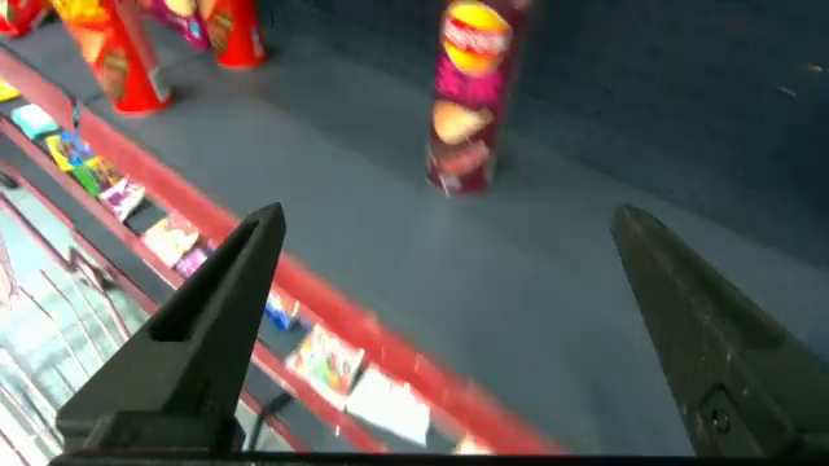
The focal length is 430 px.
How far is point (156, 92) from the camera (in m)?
0.48
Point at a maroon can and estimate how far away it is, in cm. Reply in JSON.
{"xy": [485, 25], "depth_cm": 29.5}
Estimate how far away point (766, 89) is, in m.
0.35
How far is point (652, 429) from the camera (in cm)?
29.3
